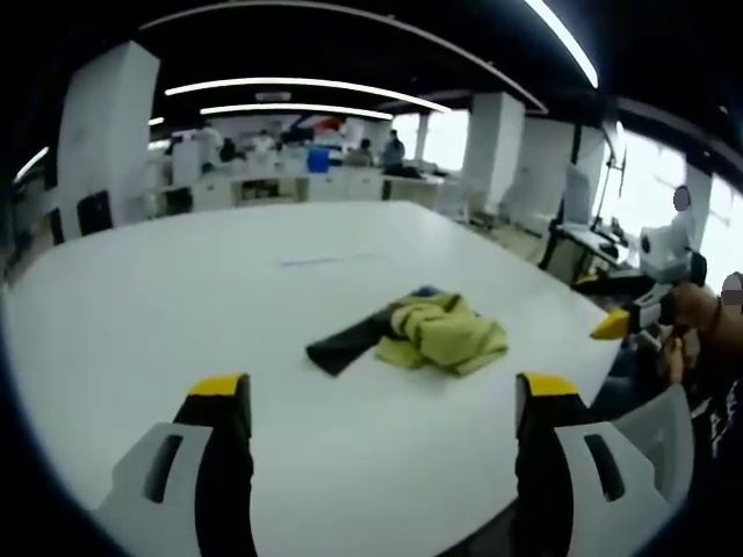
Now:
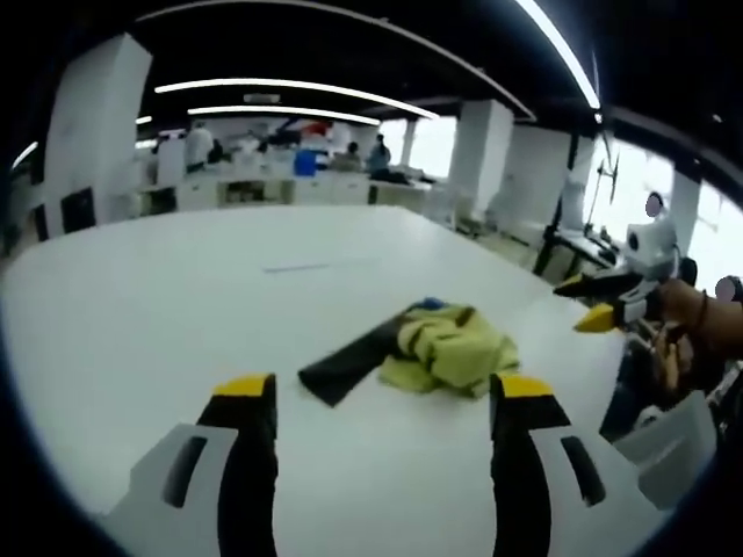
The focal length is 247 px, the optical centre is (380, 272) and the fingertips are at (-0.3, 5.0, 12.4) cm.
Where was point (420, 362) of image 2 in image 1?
[410, 342]
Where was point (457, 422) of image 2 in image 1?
[444, 397]
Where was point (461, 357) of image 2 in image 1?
[444, 338]
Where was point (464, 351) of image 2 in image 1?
[447, 332]
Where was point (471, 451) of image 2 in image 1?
[456, 424]
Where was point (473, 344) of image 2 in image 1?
[455, 326]
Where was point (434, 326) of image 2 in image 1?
[422, 310]
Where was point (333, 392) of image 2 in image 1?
[336, 364]
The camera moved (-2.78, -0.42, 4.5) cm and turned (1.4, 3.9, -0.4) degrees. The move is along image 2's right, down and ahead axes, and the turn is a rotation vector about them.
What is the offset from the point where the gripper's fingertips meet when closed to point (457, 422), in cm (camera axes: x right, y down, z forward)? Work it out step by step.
Match in image 1: (444, 397)
Lens distortion: too large to triangulate
Estimated depth: about 22.1 cm
Right of the camera: about 8.3 cm
Down from the camera: about 16.2 cm
Offset = (right, down, depth) - fingertips = (8.3, 16.2, 22.1) - (-0.3, 5.0, 12.4) = (8.6, 11.2, 9.7) cm
Would the fingertips close on that exact spot? no
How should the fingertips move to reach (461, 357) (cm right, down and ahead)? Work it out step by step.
Match in image 1: (444, 338)
Lens distortion: too large to triangulate
Estimated depth: about 24.1 cm
Right of the camera: about 8.5 cm
Down from the camera: about 9.1 cm
Offset = (right, down, depth) - fingertips = (8.5, 9.1, 24.1) - (-0.3, 5.0, 12.4) = (8.8, 4.1, 11.7) cm
Would the fingertips close on that exact spot? no
